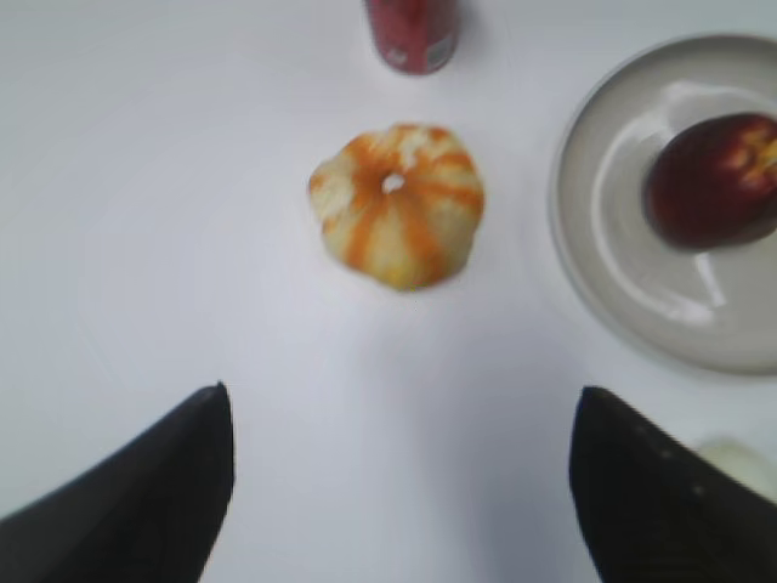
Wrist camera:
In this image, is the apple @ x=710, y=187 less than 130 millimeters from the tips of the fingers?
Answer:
Nope
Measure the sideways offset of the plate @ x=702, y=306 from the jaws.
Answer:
Right: 182 millimeters
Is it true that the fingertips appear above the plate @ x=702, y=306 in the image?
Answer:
Nope
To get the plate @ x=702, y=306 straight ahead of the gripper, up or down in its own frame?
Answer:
Down
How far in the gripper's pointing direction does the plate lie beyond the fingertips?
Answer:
228 millimeters
